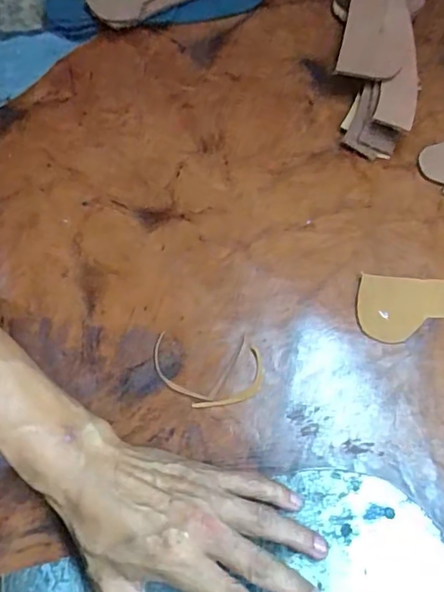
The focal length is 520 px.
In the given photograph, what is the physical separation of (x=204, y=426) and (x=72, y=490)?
9.9 cm

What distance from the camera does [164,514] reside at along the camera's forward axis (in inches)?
11.82

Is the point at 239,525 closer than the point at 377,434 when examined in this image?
Yes

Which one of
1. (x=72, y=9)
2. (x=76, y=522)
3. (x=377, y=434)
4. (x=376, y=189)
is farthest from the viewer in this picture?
(x=72, y=9)

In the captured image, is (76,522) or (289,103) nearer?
(76,522)

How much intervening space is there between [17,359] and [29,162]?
22.5 centimetres

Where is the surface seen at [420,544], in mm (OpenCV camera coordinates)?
(130, 163, 324)

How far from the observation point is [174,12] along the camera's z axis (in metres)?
0.554

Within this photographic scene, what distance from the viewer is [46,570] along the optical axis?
1.085 ft

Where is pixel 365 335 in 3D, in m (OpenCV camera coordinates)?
(0.111, 0.031, 0.390)

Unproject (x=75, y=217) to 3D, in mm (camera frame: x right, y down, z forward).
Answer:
(-124, -66, 454)

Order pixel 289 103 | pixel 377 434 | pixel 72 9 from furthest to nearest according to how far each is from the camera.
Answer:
1. pixel 72 9
2. pixel 289 103
3. pixel 377 434

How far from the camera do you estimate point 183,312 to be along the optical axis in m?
0.413

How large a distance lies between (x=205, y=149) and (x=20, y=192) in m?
0.165

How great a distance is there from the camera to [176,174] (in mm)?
474

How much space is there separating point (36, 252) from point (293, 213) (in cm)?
21.5

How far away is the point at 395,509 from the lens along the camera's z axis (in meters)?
0.334

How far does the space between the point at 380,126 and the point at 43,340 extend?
0.329 m

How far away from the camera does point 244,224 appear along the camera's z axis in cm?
44.4

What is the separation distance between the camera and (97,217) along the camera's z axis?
457 millimetres

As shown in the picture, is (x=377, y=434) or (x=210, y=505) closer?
(x=210, y=505)

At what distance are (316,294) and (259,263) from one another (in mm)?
54

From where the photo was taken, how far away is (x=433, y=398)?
36.3 centimetres
